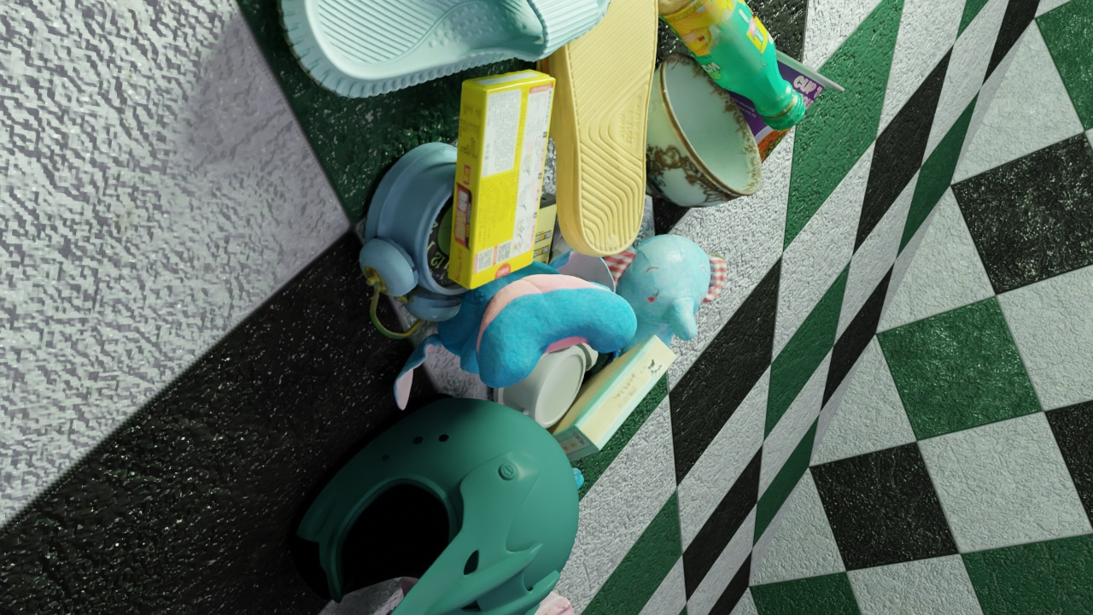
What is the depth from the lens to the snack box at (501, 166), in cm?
57.8
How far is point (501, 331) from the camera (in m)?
0.611
